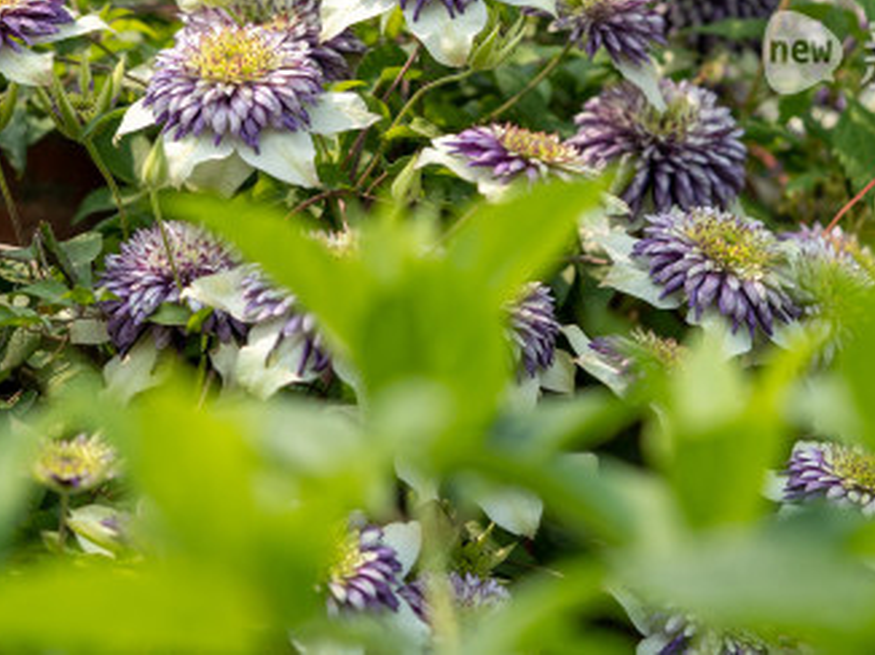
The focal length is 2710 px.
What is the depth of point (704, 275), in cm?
95.0
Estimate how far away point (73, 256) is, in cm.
97.8
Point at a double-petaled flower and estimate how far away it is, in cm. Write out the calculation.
Position in the image: (240, 106)
Edge pixels: (135, 103), (371, 114)
Size in the image = √((371 − 135)² + (114 − 103)²) = 236 px
Actual size ≈ 8.1 cm
Depth = focal length × actual size ÷ size in the image = 2710 × 8.1 ÷ 236 = 93.0 cm
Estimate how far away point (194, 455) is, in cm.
55.0
